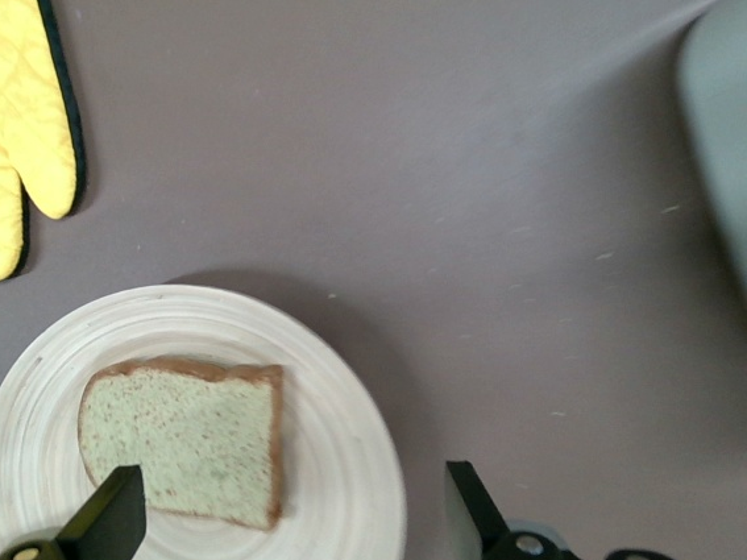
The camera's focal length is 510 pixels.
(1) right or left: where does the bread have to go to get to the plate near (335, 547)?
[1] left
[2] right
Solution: [2] right
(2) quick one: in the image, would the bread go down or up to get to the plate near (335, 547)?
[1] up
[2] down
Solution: [2] down
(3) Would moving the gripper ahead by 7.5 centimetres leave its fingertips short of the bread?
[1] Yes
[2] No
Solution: [1] Yes
